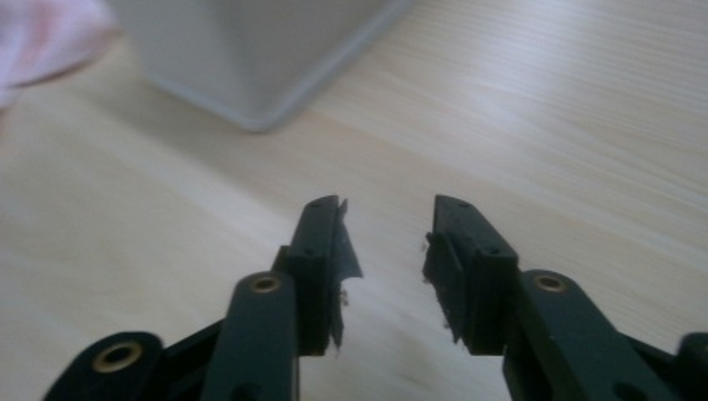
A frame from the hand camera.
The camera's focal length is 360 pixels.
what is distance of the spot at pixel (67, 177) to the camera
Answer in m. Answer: I'd say 0.179 m.
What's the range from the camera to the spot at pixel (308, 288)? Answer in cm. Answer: The depth is 7.3 cm.
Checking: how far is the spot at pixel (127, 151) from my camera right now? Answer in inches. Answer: The spot at pixel (127, 151) sits about 7.4 in away.
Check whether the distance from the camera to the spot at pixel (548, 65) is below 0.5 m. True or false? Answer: True
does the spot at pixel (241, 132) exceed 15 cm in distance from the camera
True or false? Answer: True
